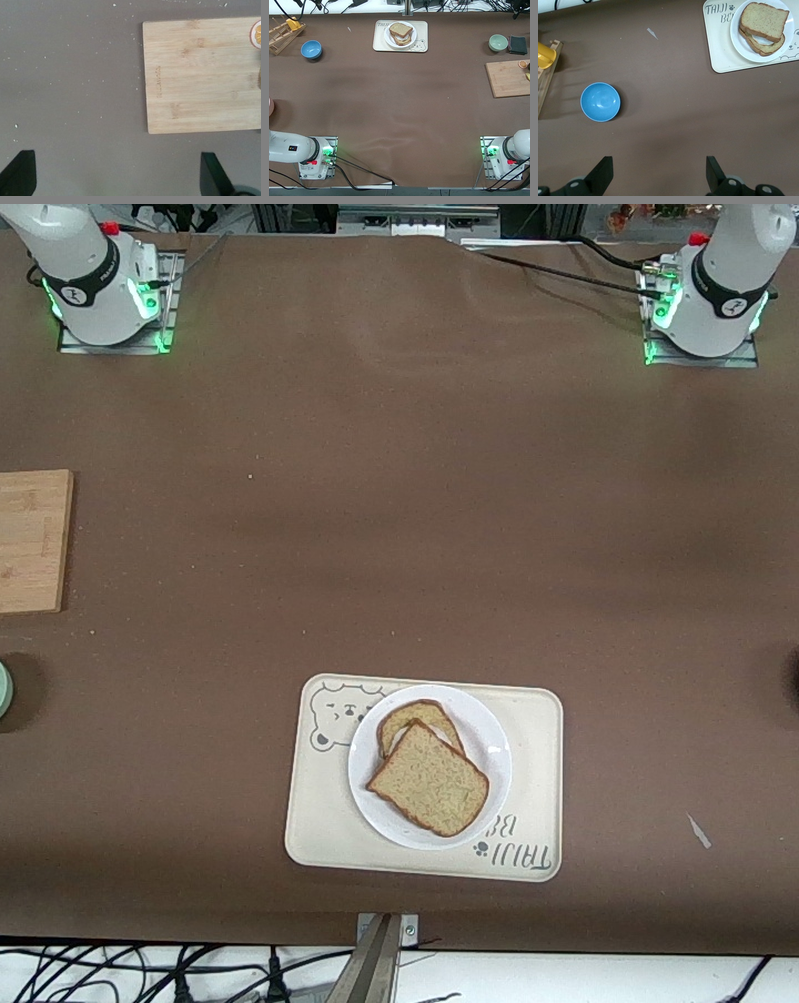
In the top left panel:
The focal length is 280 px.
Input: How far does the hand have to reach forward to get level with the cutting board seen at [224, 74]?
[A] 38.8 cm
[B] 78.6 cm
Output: [A]
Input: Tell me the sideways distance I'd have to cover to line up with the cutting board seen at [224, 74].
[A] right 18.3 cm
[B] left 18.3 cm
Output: [A]
